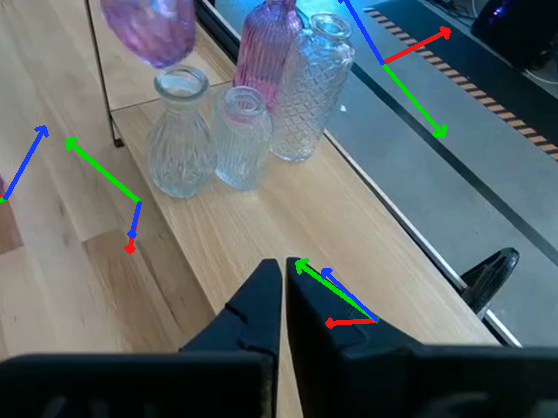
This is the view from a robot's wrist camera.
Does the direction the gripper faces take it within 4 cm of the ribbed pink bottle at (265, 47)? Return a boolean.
False

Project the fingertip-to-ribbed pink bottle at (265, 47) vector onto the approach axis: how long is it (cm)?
Around 28.7 cm

